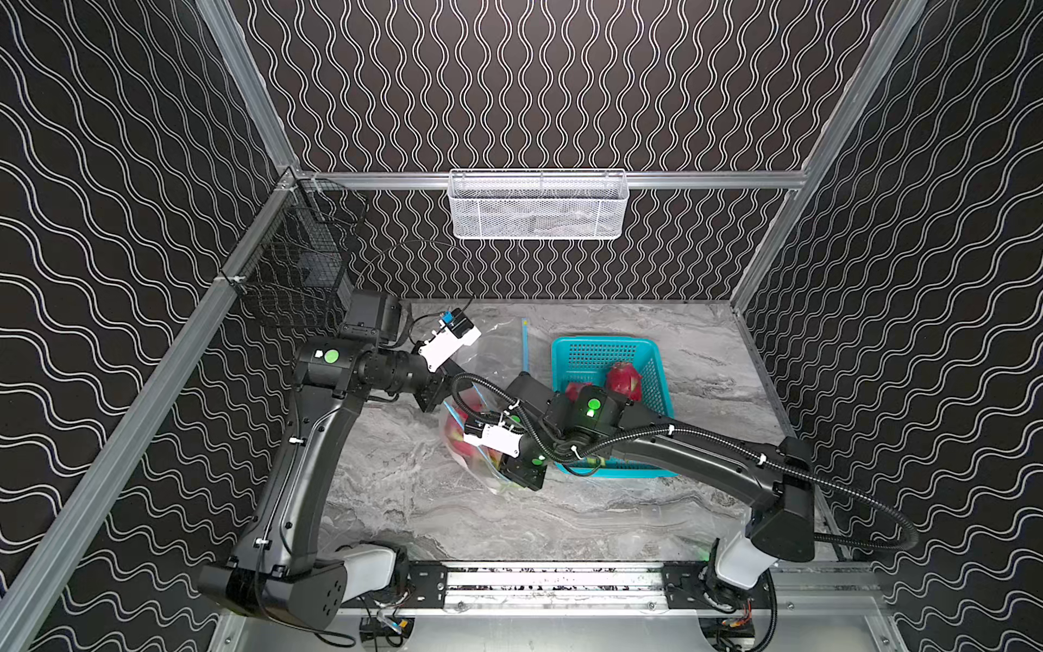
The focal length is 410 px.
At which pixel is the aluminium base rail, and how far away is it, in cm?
(505, 589), 77.1 cm
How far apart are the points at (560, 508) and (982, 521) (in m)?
0.648
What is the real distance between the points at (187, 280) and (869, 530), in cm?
130.4
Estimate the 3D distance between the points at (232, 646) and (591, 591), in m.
0.640
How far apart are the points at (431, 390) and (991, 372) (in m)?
0.784
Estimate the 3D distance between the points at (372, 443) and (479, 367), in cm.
32.0
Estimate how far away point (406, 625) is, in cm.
73.4
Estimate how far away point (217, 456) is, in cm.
72.2
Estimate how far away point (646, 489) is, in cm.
87.6
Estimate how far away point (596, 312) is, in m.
1.213
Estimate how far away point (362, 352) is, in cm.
46.1
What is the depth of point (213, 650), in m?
0.705
